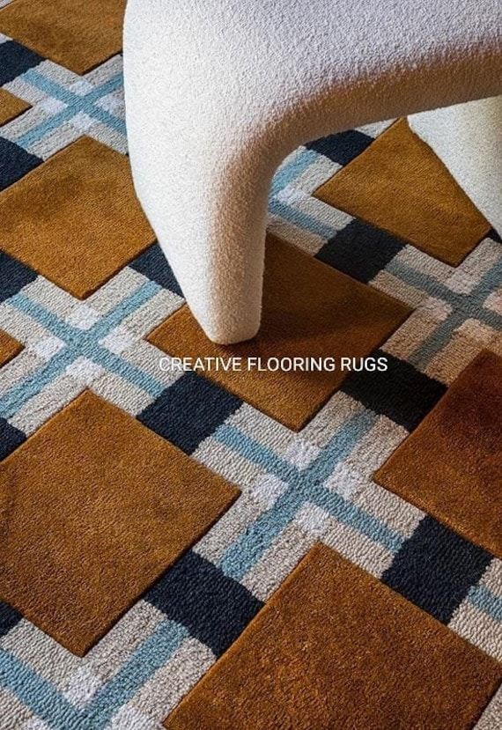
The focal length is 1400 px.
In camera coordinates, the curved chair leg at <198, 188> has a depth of 138 centimeters.
